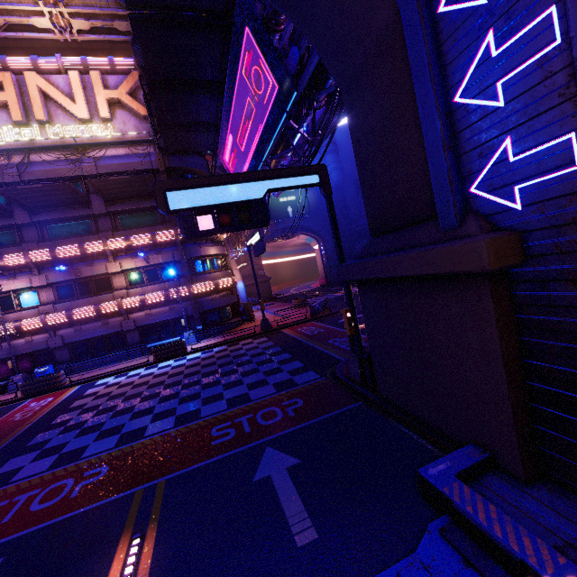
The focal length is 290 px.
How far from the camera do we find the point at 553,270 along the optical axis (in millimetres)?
3881

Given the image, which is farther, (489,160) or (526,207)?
(489,160)

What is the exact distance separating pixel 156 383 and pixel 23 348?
13789 mm

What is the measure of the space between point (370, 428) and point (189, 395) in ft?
26.8

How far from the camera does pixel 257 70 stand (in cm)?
1257

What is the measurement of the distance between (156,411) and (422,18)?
13.5 metres

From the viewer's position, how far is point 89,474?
25.8 feet

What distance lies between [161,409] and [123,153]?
68.6 feet

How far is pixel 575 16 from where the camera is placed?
3004mm

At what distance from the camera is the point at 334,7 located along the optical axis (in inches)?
244

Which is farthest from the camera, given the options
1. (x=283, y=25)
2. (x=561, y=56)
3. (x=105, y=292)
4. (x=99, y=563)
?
(x=105, y=292)

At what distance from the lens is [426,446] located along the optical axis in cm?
614

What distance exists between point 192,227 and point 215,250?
18.3 m

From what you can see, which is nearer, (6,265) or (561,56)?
(561,56)

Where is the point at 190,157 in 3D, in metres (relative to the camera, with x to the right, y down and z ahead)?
(-8.57, -11.49, 25.27)

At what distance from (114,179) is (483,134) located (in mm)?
21682

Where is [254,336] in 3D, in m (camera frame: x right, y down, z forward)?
(-2.57, 3.66, 21.89)

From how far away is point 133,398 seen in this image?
13.6m

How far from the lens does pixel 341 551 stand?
4.32 m

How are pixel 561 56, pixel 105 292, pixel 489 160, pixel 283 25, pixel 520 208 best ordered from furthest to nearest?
1. pixel 105 292
2. pixel 283 25
3. pixel 489 160
4. pixel 520 208
5. pixel 561 56

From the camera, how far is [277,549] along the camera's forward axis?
457cm

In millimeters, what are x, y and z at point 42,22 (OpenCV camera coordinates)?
(-16339, -17718, 19188)

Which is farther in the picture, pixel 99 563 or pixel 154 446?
pixel 154 446
